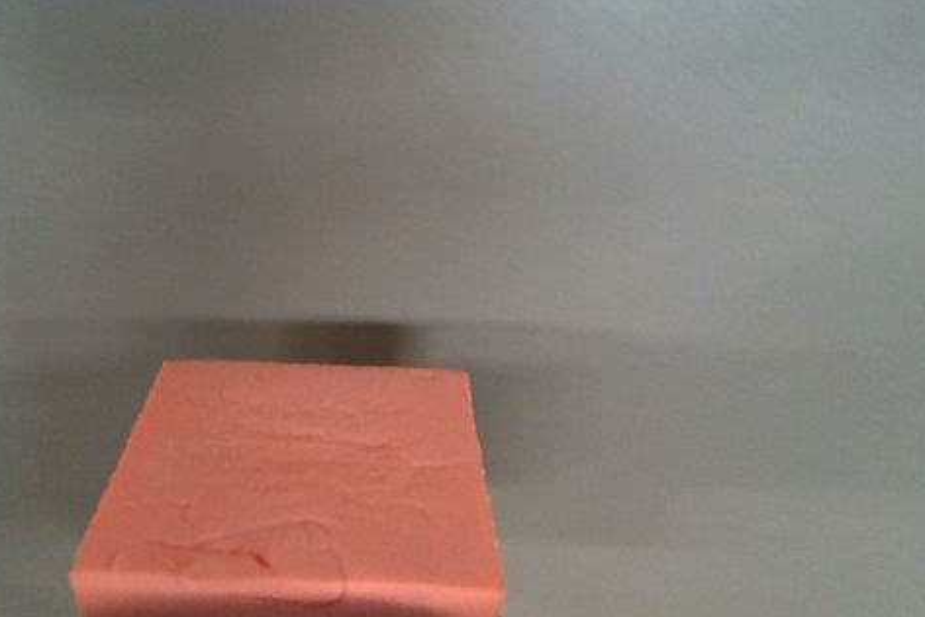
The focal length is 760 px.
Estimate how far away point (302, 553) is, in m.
0.116
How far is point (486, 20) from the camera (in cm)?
14.6
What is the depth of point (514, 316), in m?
0.175
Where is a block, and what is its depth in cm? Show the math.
Pixel: (287, 572)
Opposite edges: (73, 569), (500, 569)
Size in the image = 500 − 73 = 427 px
Real size ≈ 6.3 cm
Distance = focal length × real size / size in the image = 760 × 6.3 / 427 = 11.2 cm
